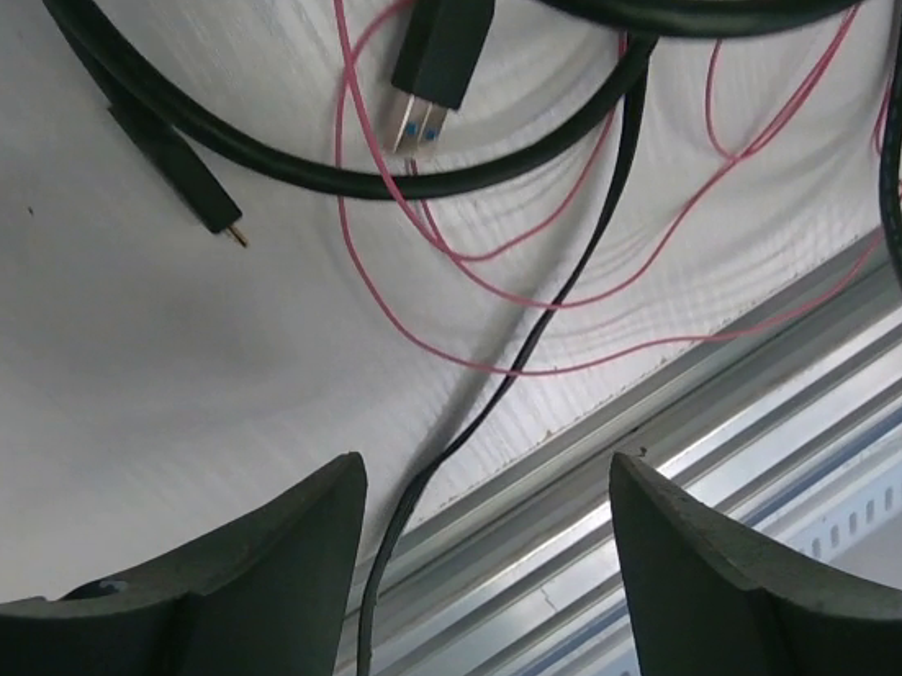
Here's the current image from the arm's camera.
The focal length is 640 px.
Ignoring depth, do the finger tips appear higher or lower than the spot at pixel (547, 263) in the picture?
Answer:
Lower
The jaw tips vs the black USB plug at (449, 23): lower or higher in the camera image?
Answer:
Lower
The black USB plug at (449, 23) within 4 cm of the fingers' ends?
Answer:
No
